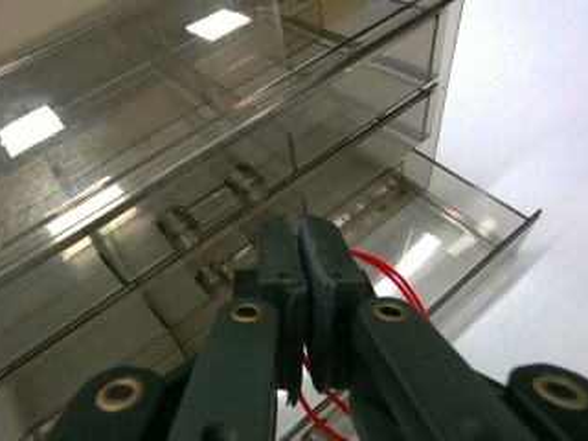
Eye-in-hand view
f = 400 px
How far are the point at (539, 340) and the bottom drawer near (460, 236) from each other, in mm?
58mm
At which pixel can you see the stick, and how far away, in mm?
I'd need a view that shows the stick, and this one doesn't.
